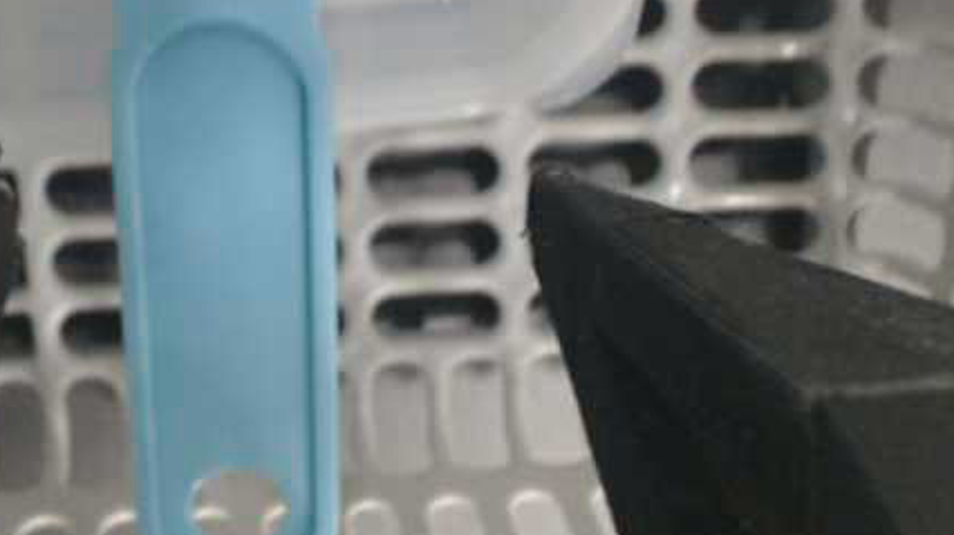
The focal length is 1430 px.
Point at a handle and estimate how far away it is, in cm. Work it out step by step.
Position in the image: (220, 61)
Endpoints: (126, 289), (334, 284)
Apparent size = √((334 - 126)² + (289 - 284)²) = 208 px
True size ≈ 2.5 cm
Depth = focal length × true size / apparent size = 1430 × 2.5 / 208 = 17.2 cm
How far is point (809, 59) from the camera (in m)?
0.25
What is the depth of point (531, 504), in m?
0.26
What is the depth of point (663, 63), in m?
0.25
